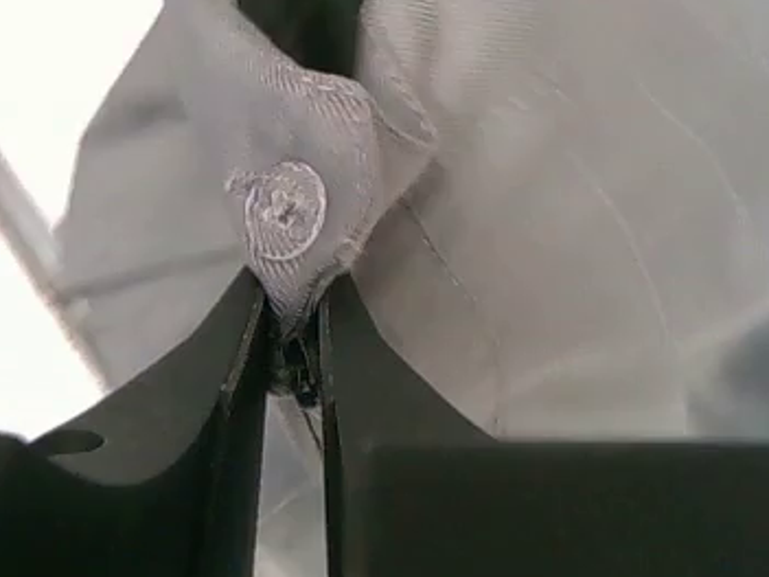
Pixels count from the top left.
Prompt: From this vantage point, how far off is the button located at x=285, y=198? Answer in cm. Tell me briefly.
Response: The button located at x=285, y=198 lies at roughly 13.1 centimeters from the camera.

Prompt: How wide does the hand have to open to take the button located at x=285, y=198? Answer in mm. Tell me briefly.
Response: The button located at x=285, y=198 measures 12 millimeters across.

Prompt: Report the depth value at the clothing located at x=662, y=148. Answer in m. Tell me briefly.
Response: Seen from the camera, the clothing located at x=662, y=148 lies at a depth of 0.326 meters.

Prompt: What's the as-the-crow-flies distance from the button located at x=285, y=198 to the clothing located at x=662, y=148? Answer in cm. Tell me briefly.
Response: Between the button located at x=285, y=198 and the clothing located at x=662, y=148, the distance is 23.5 centimeters.

